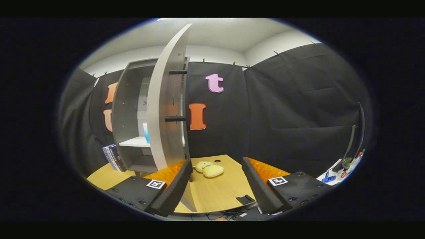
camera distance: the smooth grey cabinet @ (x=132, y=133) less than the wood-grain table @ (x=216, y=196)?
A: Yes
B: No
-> B
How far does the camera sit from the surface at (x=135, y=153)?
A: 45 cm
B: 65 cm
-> B
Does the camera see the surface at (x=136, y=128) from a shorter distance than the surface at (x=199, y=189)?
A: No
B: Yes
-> A
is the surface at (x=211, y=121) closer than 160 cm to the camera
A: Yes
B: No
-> A
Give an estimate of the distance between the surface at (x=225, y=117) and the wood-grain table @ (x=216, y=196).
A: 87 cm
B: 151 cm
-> A
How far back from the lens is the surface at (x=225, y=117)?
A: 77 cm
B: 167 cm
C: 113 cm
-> C
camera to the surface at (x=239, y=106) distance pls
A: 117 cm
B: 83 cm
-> A
